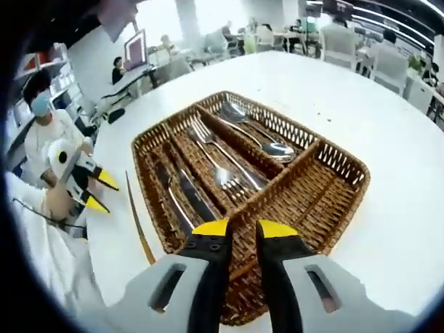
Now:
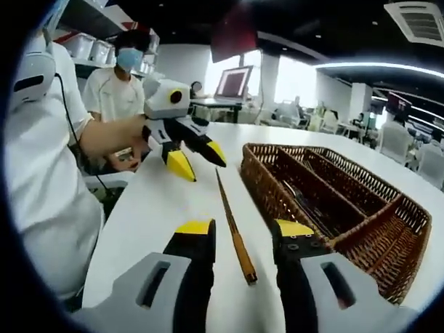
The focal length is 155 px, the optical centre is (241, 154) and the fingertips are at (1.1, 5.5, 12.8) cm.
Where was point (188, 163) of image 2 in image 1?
[98, 202]
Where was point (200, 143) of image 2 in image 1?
[96, 177]
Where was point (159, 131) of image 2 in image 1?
[74, 188]
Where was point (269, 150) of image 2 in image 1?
[156, 131]
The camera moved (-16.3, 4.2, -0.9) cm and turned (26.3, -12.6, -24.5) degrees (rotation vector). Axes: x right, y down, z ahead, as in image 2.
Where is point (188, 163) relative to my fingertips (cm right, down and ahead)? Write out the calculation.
Same point in image 1: (98, 202)
Lens distortion: too large to triangulate
Estimated depth ≈ 18.5 cm
Right of the camera ≈ -6.7 cm
Down from the camera ≈ 1.1 cm
From the fingertips = (right, down, depth) − fingertips = (-6.7, 1.1, 18.5) − (1.1, 5.5, 12.8) = (-7.8, -4.4, 5.7) cm
Between the fingers? no
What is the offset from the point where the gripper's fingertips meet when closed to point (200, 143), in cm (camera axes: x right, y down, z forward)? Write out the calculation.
Same point in image 1: (96, 177)
Lens distortion: too large to triangulate
Estimated depth ≈ 23.7 cm
Right of the camera ≈ -6.5 cm
Down from the camera ≈ -1.8 cm
From the fingertips = (right, down, depth) − fingertips = (-6.5, -1.8, 23.7) − (1.1, 5.5, 12.8) = (-7.6, -7.3, 10.9) cm
Between the fingers? no
